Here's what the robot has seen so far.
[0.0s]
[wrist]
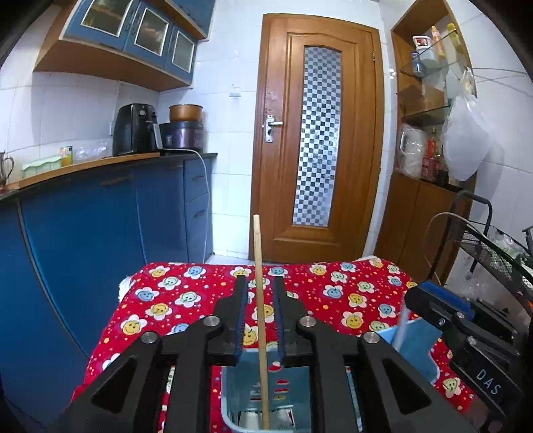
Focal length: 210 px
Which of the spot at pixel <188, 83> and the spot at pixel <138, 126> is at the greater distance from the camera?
The spot at pixel <188, 83>

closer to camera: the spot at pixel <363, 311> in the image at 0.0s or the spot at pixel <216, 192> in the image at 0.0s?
The spot at pixel <363, 311> in the image at 0.0s

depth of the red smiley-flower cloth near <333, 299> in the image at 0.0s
Approx. 32.0 cm

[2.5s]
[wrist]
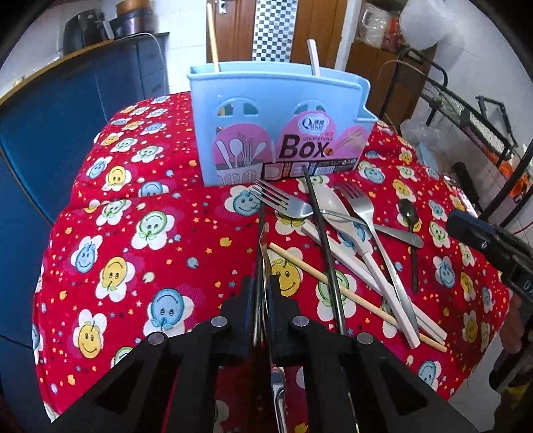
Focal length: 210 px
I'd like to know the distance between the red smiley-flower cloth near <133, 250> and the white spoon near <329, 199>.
Approx. 17.6 cm

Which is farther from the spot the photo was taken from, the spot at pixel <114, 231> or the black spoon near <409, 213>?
The black spoon near <409, 213>

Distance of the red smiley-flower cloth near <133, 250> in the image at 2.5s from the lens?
Approx. 14.5 cm

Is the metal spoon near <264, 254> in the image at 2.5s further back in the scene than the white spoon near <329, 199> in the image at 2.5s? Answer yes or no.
No

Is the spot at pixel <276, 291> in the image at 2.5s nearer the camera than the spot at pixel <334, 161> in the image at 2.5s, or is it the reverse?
The spot at pixel <276, 291> in the image at 2.5s

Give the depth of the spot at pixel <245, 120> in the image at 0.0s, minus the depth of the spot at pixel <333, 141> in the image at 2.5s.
105.7 cm

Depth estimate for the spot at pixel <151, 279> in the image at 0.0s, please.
Approx. 33.2 cm

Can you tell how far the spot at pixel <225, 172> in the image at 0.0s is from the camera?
Approx. 139.0 cm

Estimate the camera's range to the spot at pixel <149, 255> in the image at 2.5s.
Approx. 14.4 cm

